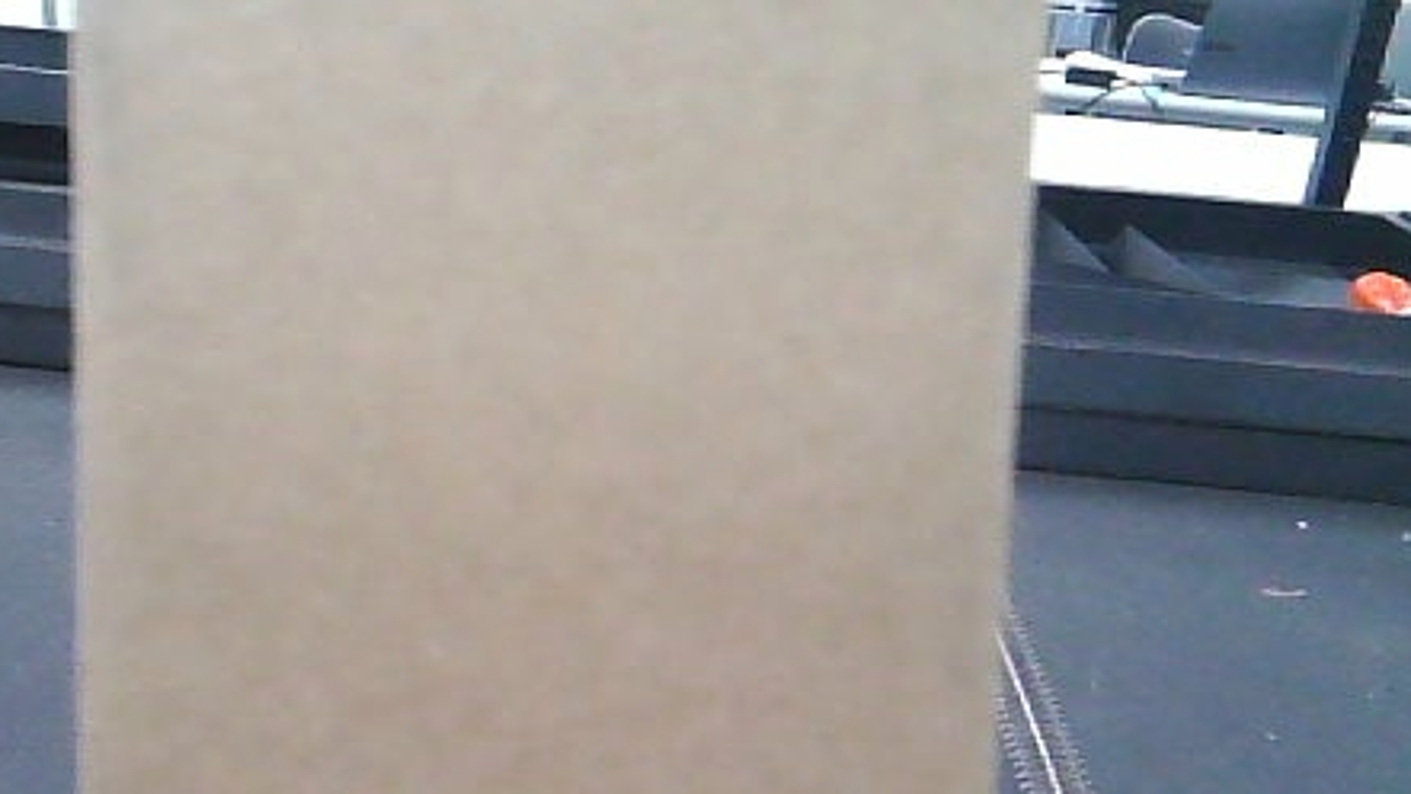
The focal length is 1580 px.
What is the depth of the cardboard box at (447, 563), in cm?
8.5
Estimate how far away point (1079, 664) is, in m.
0.714
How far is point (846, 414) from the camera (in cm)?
8.5
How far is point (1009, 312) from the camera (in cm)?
8.5
